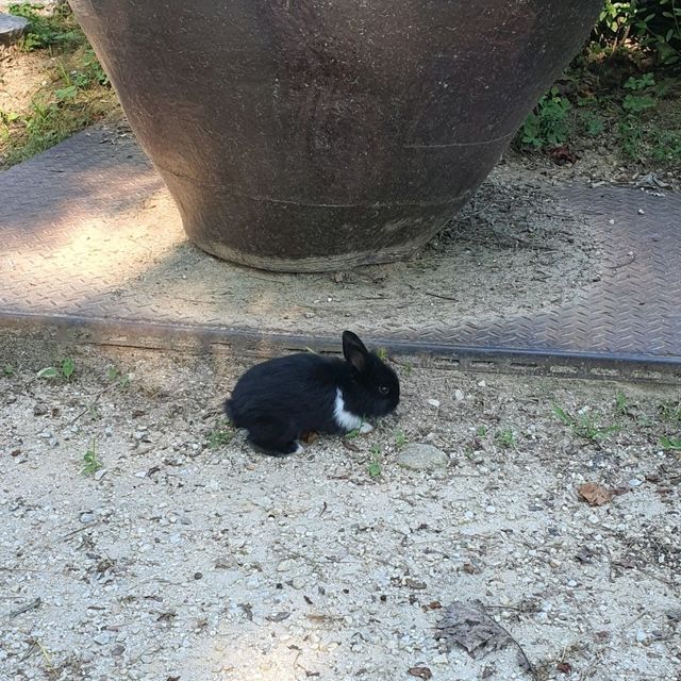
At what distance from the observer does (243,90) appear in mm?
3270

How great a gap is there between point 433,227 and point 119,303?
139 cm

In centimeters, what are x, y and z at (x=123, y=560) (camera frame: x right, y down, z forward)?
(-63, 64, 263)

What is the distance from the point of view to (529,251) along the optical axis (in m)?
4.32

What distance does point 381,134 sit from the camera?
11.0 ft

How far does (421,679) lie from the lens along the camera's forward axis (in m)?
2.24

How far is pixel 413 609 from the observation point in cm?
246

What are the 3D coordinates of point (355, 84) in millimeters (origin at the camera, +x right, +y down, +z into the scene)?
(54, -903, 3189)

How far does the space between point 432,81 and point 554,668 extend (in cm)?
199

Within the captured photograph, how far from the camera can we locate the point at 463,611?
2.45 meters

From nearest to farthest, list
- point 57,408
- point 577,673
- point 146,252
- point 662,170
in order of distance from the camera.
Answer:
point 577,673
point 57,408
point 146,252
point 662,170

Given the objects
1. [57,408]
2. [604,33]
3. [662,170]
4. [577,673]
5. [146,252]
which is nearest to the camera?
[577,673]

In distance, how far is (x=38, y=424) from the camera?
3.30 metres

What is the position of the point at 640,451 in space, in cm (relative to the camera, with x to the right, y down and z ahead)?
(106, 39, 319)

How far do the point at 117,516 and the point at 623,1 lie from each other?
209 inches

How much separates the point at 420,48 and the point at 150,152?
1325 millimetres

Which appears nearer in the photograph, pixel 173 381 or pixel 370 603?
pixel 370 603

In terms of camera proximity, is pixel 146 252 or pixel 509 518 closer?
pixel 509 518

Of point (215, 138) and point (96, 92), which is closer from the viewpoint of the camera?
point (215, 138)

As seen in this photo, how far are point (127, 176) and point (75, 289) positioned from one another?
138 cm

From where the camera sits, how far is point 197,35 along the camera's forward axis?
318 centimetres

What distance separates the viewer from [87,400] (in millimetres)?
3428

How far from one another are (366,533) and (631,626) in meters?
0.79
